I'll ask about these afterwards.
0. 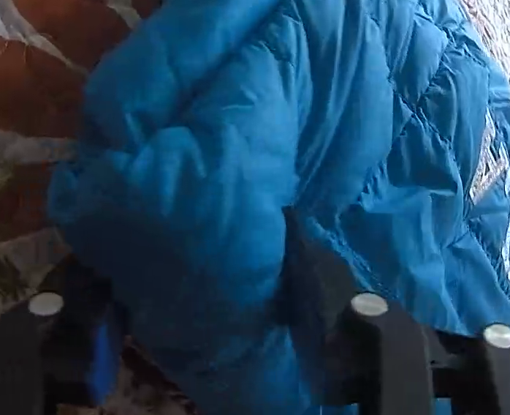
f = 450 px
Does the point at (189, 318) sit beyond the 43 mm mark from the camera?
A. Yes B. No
A.

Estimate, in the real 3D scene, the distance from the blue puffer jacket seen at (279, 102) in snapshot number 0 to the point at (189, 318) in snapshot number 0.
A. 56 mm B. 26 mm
A.

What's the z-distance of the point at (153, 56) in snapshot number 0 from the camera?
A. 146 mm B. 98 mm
B.

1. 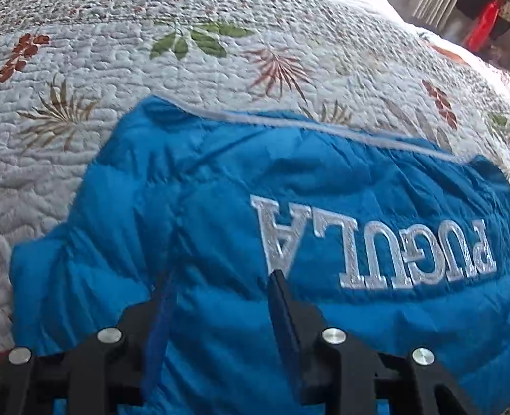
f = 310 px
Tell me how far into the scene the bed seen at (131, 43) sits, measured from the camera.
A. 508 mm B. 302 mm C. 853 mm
B.

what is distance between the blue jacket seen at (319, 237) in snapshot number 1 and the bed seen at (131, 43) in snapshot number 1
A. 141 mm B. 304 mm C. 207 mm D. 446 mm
B.

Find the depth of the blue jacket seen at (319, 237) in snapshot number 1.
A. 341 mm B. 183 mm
B.

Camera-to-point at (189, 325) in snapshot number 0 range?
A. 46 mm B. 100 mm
B.

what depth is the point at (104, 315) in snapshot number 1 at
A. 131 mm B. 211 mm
A.

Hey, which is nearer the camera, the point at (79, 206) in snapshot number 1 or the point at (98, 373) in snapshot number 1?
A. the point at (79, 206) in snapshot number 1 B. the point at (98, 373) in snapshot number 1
B.

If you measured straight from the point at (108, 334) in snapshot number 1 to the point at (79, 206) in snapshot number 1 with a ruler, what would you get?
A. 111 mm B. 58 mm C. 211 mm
A.

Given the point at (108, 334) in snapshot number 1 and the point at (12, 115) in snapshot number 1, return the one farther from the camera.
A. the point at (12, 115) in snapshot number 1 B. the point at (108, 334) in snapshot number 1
A.

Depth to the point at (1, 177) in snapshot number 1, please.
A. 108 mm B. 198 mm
B.

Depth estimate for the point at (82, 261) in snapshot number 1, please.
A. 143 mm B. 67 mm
A.

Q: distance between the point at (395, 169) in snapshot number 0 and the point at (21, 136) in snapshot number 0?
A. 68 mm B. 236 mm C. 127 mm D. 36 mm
C.

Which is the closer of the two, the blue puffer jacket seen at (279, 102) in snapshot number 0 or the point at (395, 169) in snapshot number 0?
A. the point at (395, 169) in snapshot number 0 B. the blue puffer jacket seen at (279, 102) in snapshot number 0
B.

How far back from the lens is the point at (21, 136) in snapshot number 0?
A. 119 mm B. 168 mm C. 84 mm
A.

